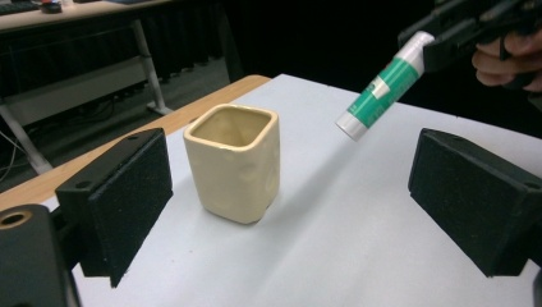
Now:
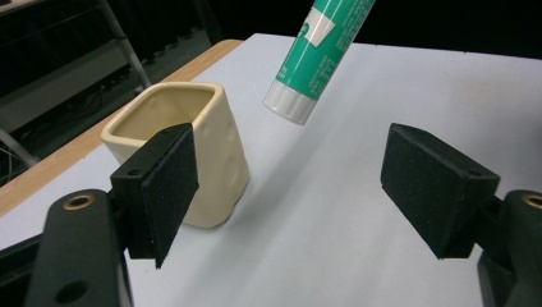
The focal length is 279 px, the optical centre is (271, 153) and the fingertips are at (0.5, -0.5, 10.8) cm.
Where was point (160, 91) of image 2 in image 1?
[224, 109]
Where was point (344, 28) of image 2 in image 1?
[394, 92]
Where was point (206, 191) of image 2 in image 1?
[252, 192]
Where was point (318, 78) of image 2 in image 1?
[373, 116]
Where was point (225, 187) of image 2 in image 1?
[265, 191]
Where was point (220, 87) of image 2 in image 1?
[275, 114]
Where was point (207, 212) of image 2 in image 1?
[246, 210]
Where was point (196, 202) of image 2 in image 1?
[238, 201]
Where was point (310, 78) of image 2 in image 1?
[369, 115]
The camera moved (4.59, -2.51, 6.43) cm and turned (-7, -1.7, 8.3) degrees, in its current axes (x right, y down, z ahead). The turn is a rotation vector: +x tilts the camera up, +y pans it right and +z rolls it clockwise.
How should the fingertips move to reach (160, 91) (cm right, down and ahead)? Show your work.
Match in image 1: (224, 109)
Lens distortion: small
Without the rotation = (224, 109) rotated by (7, 1.7, -8.3) degrees = (223, 81)
Parallax in x = 223 - 160 = 63 px
Pixels from centre = 223 - 271 = -48 px
Depth = (focal length * move right - pixels from centre * move ahead) / parallax = (279 * 4.59 - (-48) * 6.43) / 63 = (1280.61 - (-308.64)) / 63 = 1589.25 / 63 = 25.2 cm
Right of the camera = (x - centre x) * depth / focal length = (160 - 271) * 25.2 / 279 = -10.0 cm
Down from the camera = (y - centre y) * depth / focal length = (91 - 153) * 25.2 / 279 = -5.6 cm
Offset = (right, down, depth) - fingertips = (-10.0, -5.6, 25.2) - (0.5, -0.5, 10.8) = (-10.5, -5.1, 14.4) cm
Between the fingers? no
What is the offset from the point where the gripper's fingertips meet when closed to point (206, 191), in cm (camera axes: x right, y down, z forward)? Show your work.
Match in image 1: (252, 192)
Lens distortion: small
Without the rotation = (252, 192) rotated by (7, 1.7, -8.3) degrees = (264, 159)
Parallax in x = 264 - 206 = 58 px
Pixels from centre = 264 - 271 = -7 px
Depth = (focal length * move right - pixels from centre * move ahead) / parallax = (279 * 4.59 - (-7) * 6.43) / 58 = (1280.61 - (-45.01)) / 58 = 1325.62 / 58 = 22.9 cm
Right of the camera = (x - centre x) * depth / focal length = (206 - 271) * 22.9 / 279 = -5.3 cm
Down from the camera = (y - centre y) * depth / focal length = (191 - 153) * 22.9 / 279 = 3.1 cm
Offset = (right, down, depth) - fingertips = (-5.3, 3.1, 22.9) - (0.5, -0.5, 10.8) = (-5.8, 3.6, 12.1) cm
Between the fingers? no
